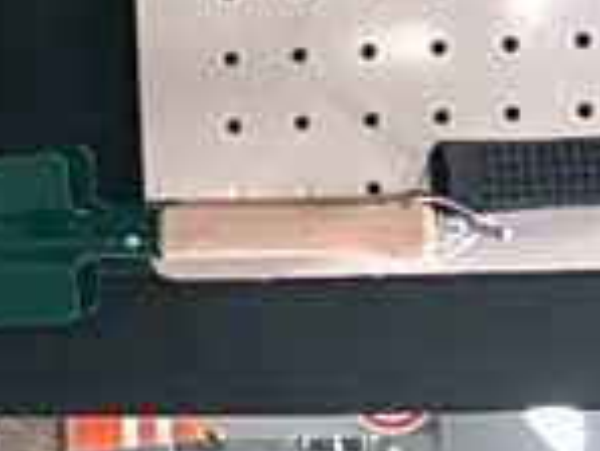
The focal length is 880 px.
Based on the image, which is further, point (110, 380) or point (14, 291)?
point (110, 380)

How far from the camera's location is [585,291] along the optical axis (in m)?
0.440

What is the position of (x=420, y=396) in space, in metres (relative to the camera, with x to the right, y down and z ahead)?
(0.053, 0.079, 0.439)

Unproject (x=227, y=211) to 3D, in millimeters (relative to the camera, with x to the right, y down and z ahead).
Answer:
(-26, -5, 301)

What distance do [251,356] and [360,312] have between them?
56 mm

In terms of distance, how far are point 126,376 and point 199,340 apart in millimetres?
40

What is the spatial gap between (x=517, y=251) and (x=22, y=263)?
0.205m

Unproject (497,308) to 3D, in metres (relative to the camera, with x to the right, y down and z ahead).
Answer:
(0.088, 0.037, 0.437)

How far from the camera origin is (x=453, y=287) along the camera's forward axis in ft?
1.426

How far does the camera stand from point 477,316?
17.18 inches

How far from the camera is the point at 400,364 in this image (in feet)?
1.431

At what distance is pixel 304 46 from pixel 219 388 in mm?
169

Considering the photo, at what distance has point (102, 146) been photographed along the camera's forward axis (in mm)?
405

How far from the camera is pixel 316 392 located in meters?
0.435

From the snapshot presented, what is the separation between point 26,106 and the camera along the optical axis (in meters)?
0.404

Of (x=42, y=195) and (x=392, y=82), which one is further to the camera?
(x=392, y=82)

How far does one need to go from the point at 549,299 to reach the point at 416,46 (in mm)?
136

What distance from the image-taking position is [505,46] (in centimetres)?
39.7

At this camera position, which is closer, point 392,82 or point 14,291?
point 14,291

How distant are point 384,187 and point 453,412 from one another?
0.121m

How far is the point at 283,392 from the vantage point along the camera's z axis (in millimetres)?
433
